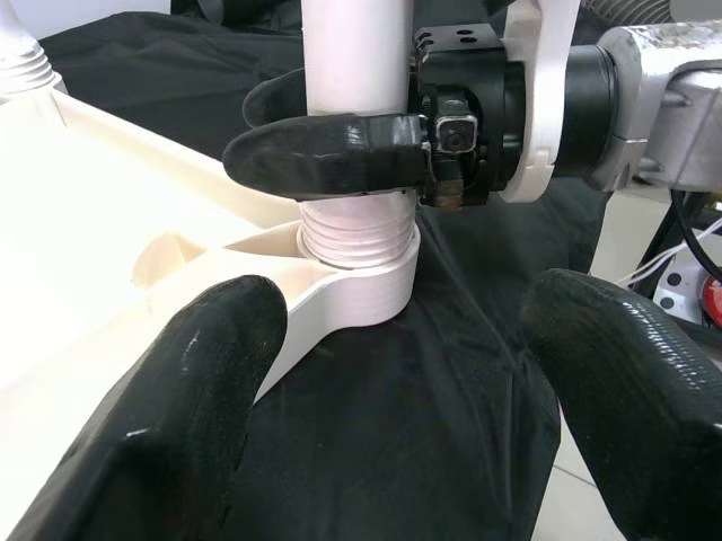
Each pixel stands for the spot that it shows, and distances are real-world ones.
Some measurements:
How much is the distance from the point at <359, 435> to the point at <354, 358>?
approximately 3.5 centimeters

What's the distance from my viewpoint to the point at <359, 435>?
approximately 16.7 centimeters

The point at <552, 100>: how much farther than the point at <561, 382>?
approximately 6.0 centimeters

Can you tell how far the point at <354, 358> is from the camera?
approximately 19.2 centimeters

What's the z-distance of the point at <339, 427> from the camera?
approximately 16.9 centimeters

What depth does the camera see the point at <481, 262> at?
approximately 23.6 centimeters

